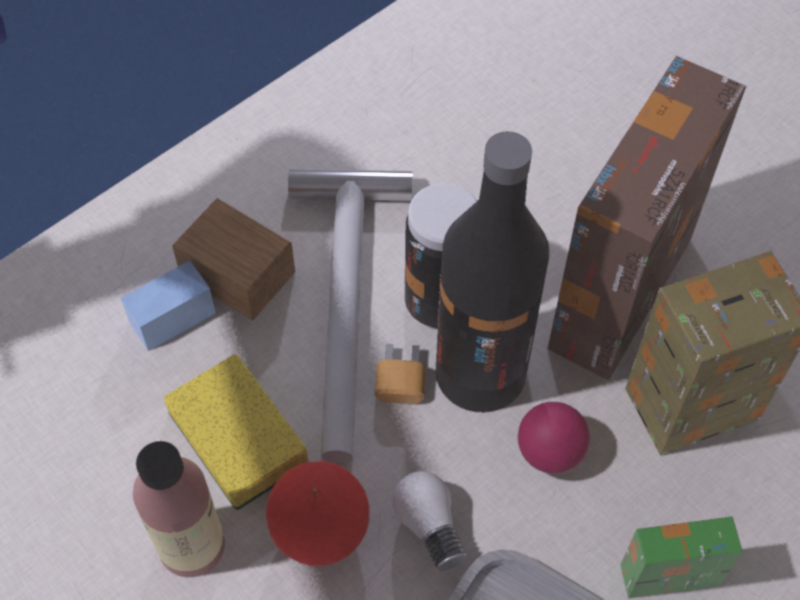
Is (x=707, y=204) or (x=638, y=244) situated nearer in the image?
(x=638, y=244)

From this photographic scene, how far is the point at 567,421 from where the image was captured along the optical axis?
975 millimetres

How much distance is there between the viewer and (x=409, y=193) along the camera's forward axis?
1130mm

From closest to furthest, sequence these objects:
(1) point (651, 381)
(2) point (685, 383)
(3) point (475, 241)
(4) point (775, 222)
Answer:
(3) point (475, 241) < (2) point (685, 383) < (1) point (651, 381) < (4) point (775, 222)

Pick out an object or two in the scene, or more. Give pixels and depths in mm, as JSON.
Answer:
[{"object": "block", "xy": [168, 305], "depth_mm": 1043}, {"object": "box", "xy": [715, 351], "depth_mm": 886}]

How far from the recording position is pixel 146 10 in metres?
2.214

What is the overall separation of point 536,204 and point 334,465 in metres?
0.333

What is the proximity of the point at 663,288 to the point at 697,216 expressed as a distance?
189mm

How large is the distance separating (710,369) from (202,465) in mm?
403

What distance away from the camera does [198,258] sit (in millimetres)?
1057

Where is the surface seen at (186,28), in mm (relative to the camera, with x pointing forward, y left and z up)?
(2193, 368, 468)

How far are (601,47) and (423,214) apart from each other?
1.206ft

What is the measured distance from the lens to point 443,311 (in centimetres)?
94.6

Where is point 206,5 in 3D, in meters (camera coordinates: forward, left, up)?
(2.220, 0.338, 0.514)

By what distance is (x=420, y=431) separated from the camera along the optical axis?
103.1 centimetres

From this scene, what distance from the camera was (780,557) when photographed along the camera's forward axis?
38.51 inches

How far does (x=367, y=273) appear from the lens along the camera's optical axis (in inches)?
43.64
